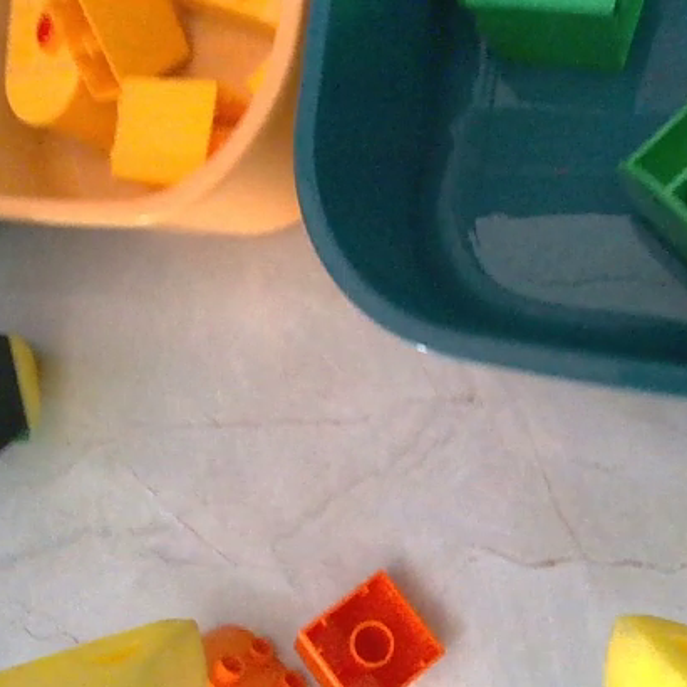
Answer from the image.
**If the green lego at pixel (x=588, y=34) were knocked straight sideways toward the closer of the photo's left and right edges, which edge would it head for, right or left? Return JSON.**
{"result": "right"}

**Would a person facing the camera need to reach to their left to get the green lego at pixel (x=588, y=34)? Return JSON.**
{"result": "yes"}

